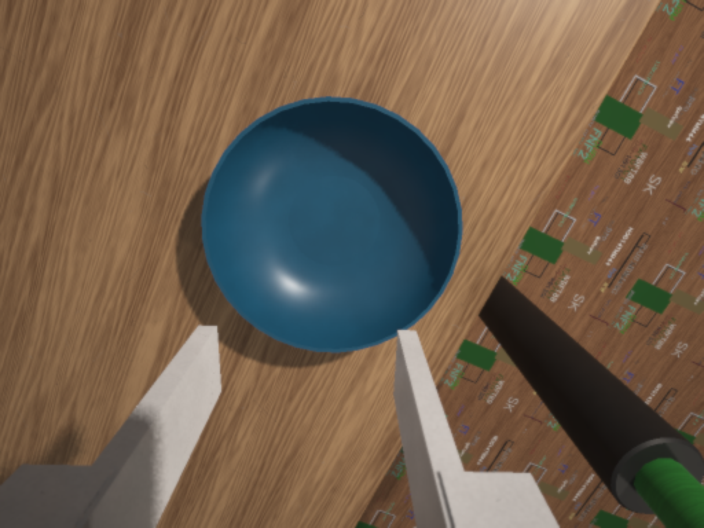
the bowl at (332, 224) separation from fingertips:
23 cm
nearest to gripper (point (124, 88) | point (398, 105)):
Point (398, 105)
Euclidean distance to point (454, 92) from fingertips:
27 cm
